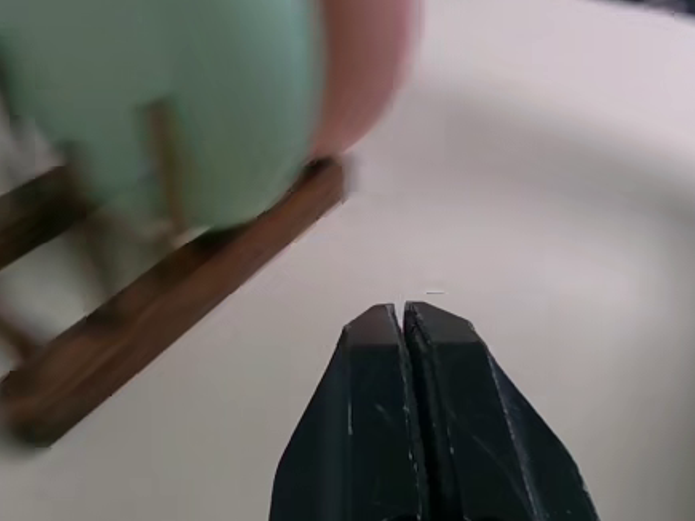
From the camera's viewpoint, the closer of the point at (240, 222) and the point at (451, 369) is the point at (451, 369).
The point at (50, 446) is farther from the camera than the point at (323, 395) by 0.142m.
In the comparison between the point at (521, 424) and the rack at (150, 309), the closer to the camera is the point at (521, 424).
